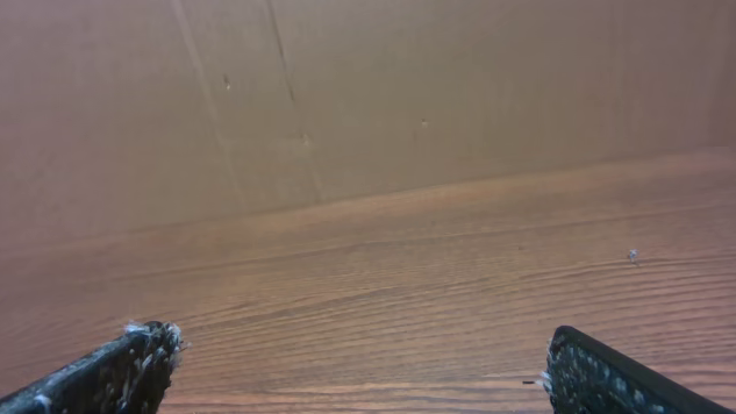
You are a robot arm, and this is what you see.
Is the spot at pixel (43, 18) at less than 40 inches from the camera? Yep.
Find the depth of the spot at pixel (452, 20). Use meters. Approximately 0.523 meters.
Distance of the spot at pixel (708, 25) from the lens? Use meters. Approximately 0.501 meters.
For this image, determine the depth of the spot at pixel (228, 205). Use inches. Approximately 26.7 inches.
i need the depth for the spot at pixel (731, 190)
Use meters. Approximately 0.446 meters.
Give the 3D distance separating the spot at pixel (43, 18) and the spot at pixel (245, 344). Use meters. Approximately 0.596 meters.
